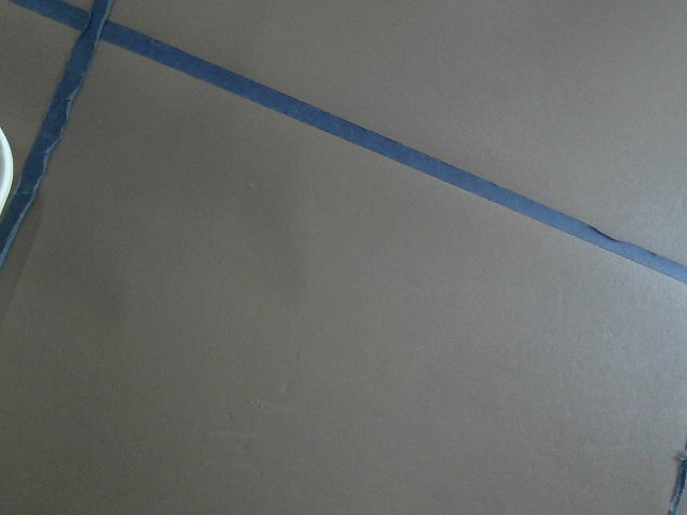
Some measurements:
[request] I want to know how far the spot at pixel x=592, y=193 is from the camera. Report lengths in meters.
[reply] 0.300 meters.
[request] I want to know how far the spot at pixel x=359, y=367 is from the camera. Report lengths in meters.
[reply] 0.260 meters.
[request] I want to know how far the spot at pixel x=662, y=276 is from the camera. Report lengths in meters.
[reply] 0.312 meters.
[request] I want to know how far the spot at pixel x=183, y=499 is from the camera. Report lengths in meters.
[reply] 0.236 meters.
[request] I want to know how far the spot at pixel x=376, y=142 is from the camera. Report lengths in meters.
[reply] 0.266 meters.
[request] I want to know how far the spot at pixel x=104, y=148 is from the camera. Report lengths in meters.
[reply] 0.232 meters.
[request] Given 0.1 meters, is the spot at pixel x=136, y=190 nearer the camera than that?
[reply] No.
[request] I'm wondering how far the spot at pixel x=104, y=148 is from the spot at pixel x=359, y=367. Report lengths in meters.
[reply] 0.163 meters.
